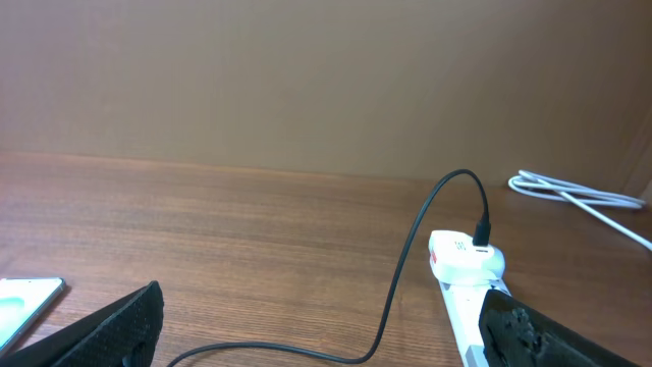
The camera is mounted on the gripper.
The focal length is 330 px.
side-to-side offset of the phone from fingertips
1: 29.0 cm right 2: 29.0 cm left
2

From the camera, how far is the phone?
1: 18.6 cm 2: 32.0 cm
2

